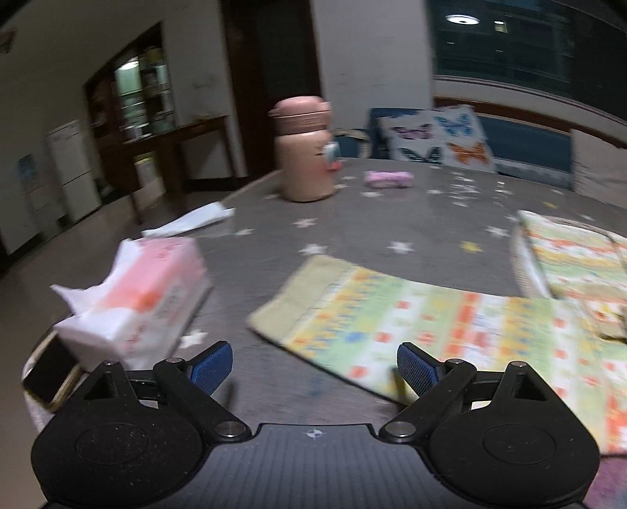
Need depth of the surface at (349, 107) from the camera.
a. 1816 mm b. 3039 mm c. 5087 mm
a.
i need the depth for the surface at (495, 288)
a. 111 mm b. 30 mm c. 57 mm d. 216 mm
d.
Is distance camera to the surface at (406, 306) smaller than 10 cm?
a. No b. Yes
a.
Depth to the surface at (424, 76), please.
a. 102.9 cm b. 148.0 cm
b.
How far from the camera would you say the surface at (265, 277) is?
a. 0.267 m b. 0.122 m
a.
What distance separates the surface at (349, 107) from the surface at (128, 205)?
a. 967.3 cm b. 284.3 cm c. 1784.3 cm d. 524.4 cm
b.
